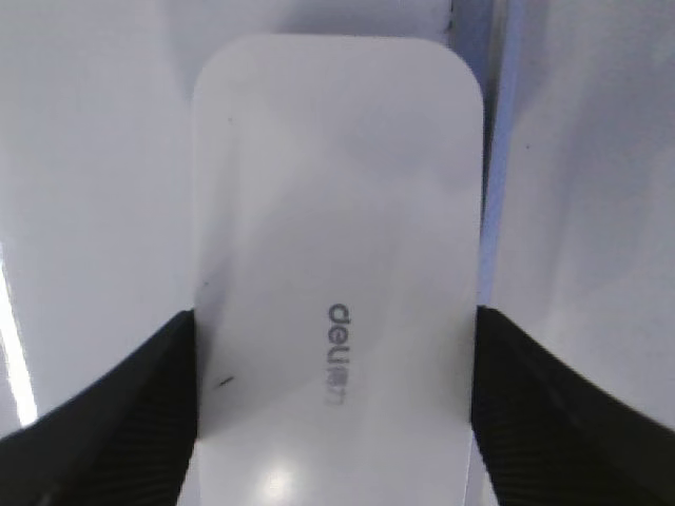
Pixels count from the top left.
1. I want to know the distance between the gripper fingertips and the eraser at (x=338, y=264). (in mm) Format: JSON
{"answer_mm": 24}
